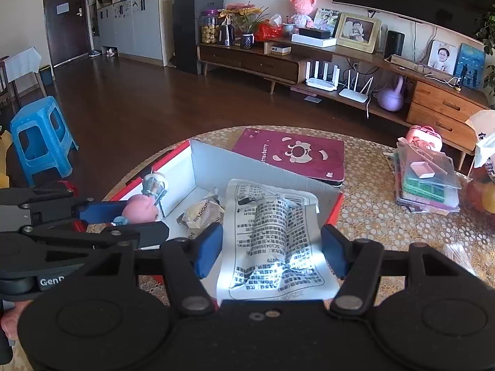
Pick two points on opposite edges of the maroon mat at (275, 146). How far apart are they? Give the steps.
Actual span ≈ 25.5 cm
Edges: (238, 138), (344, 163)
Apparent span = sqrt((344 - 238)^2 + (163 - 138)^2) = 109 px
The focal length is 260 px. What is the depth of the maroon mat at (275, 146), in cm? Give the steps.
Depth = focal length * actual span / apparent span = 260 * 25.5 / 109 = 60.8 cm
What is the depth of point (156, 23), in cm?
254.1
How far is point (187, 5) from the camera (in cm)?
210.5
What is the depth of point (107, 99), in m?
2.14
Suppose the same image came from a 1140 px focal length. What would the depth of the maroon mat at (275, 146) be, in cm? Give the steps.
Depth = focal length * actual span / apparent span = 1140 * 25.5 / 109 = 266.7 cm
